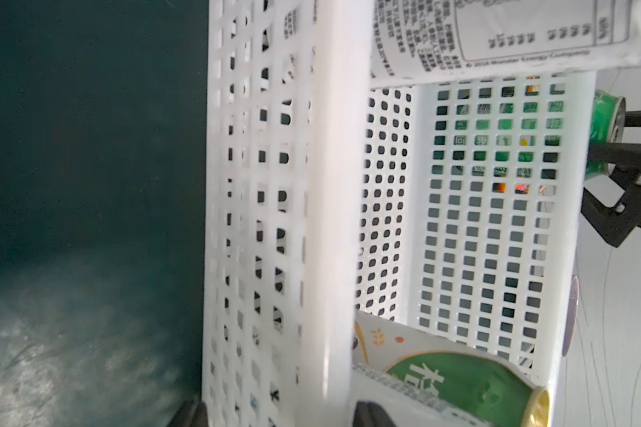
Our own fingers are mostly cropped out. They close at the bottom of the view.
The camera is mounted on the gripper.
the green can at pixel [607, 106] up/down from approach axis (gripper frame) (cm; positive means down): -3.7
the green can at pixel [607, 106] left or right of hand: right
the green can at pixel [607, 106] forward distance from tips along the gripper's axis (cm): 19.8
